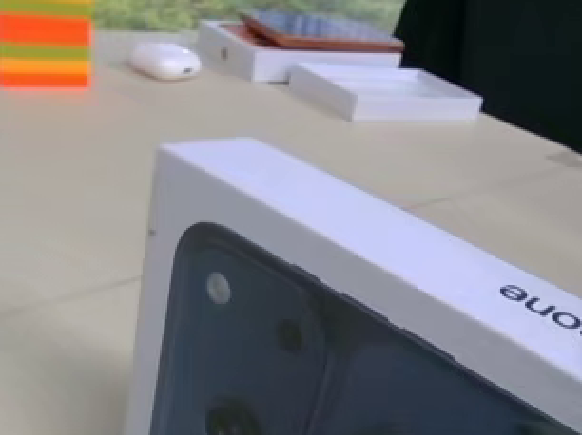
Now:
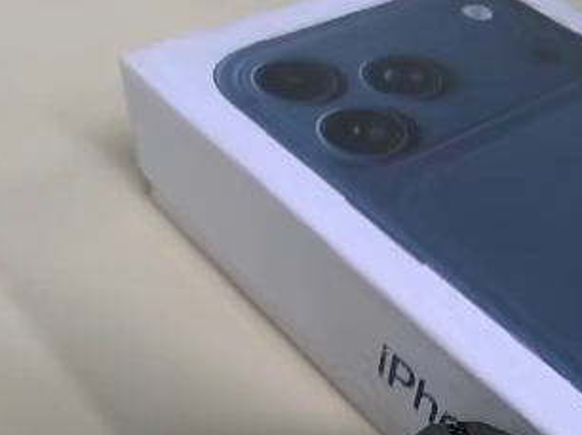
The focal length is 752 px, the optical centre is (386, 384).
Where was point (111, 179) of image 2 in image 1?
hidden
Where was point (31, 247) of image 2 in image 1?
out of view
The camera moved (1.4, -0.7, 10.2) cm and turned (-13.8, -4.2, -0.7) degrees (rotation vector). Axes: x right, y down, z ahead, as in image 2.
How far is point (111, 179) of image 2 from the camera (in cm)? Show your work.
Same point in image 1: hidden, so can't triangulate
Depth ≈ 15.6 cm
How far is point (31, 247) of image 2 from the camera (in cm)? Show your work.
Same point in image 1: out of view, so can't triangulate
Depth ≈ 13.9 cm
